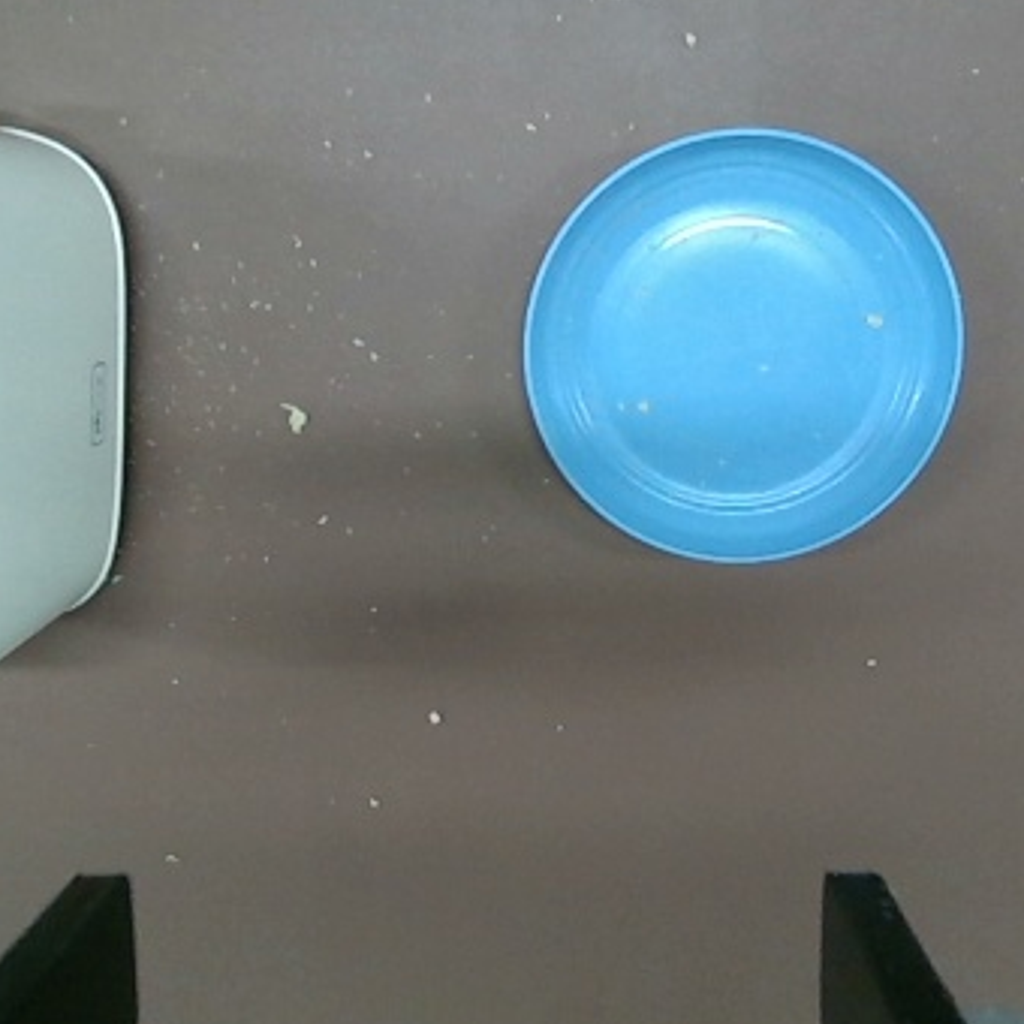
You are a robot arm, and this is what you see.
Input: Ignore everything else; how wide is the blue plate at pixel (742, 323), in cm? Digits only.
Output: 19.8
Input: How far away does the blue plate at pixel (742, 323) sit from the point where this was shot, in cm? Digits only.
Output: 54.4
